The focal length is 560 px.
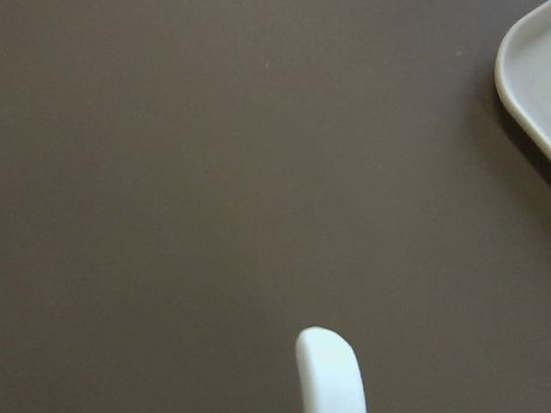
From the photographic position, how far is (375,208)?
26.5 centimetres

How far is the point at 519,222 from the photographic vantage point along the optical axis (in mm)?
257

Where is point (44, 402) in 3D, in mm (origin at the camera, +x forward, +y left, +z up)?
(263, 106, -90)

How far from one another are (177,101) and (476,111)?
0.15 metres

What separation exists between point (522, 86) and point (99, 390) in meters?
0.25

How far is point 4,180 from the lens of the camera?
0.935ft

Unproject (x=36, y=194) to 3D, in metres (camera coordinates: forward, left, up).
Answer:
(0.282, 0.119, 0.006)

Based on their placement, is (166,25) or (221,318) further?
(166,25)

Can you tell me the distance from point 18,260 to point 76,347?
5.2 cm

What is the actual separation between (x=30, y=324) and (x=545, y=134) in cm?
26.0

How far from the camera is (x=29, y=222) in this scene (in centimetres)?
28.0

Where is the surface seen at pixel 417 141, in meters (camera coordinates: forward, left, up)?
(0.269, -0.069, 0.032)

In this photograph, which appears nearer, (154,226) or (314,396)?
(314,396)

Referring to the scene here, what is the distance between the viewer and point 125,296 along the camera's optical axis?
26.8cm

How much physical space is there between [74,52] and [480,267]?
23.2 cm

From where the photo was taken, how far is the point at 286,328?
0.26 metres

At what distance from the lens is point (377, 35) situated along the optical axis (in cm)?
28.1

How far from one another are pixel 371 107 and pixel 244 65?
69mm

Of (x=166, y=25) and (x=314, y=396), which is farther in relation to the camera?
(x=166, y=25)

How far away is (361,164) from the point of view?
269mm

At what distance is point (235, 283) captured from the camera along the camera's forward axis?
26.5 cm

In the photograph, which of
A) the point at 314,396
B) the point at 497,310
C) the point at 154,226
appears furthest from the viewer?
the point at 154,226

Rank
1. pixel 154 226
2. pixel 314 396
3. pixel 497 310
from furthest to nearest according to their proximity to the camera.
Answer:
1. pixel 154 226
2. pixel 497 310
3. pixel 314 396
